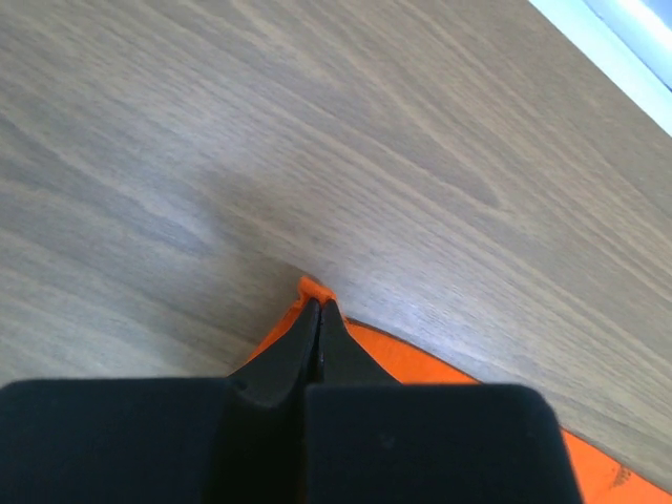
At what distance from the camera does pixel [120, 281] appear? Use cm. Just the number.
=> 14.2
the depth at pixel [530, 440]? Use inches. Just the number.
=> 1.2
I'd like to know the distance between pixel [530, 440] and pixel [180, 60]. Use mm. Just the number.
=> 149
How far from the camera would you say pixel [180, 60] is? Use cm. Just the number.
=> 13.7
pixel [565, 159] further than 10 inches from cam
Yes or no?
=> no
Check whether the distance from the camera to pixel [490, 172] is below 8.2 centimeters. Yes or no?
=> no
